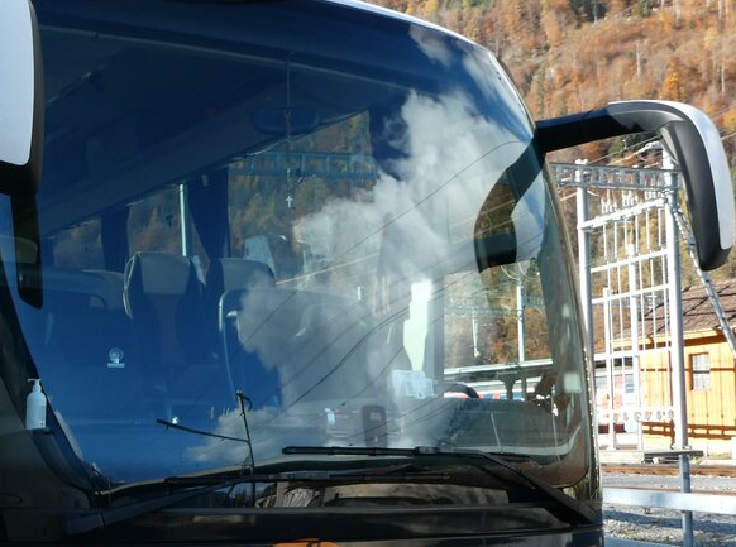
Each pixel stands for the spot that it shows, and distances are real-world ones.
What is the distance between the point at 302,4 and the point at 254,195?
821 mm

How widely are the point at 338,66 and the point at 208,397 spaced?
148 centimetres

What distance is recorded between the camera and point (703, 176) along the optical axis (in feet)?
16.5

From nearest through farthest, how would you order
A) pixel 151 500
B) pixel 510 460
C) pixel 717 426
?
pixel 151 500, pixel 510 460, pixel 717 426

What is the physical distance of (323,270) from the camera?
14.6 feet

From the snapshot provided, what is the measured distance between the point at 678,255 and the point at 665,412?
9.25 meters

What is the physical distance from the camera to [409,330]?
4.51m

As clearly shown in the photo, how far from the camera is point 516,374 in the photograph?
473cm

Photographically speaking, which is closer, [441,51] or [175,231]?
[175,231]

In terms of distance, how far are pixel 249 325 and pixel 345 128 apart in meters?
0.93

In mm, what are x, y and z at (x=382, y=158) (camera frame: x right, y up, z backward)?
(50, 416, -4764)

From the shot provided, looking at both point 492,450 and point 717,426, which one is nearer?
point 492,450

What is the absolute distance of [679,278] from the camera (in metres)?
37.8

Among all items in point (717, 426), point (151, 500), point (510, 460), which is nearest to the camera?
point (151, 500)

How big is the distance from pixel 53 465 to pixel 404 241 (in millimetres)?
1566

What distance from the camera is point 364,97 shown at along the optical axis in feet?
16.0

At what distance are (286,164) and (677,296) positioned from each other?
34.1 metres

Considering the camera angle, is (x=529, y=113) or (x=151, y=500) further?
(x=529, y=113)

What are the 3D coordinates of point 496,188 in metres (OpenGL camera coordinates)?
(0.48, 0.32, -4.97)

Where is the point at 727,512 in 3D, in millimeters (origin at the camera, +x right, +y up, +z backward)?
(3645, -2431, -13237)

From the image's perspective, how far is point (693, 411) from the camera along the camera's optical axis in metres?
46.5

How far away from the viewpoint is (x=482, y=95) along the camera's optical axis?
5.15 meters

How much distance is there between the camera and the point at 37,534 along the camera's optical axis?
370 cm
